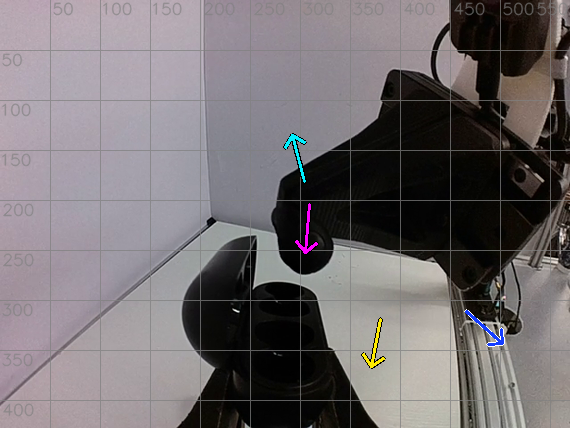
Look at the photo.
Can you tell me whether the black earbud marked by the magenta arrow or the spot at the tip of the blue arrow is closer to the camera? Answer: The black earbud marked by the magenta arrow
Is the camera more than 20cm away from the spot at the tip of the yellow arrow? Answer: Yes
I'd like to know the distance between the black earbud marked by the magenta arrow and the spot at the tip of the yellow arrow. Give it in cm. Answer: About 47.8cm
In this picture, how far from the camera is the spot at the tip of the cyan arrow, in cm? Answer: About 81.8cm
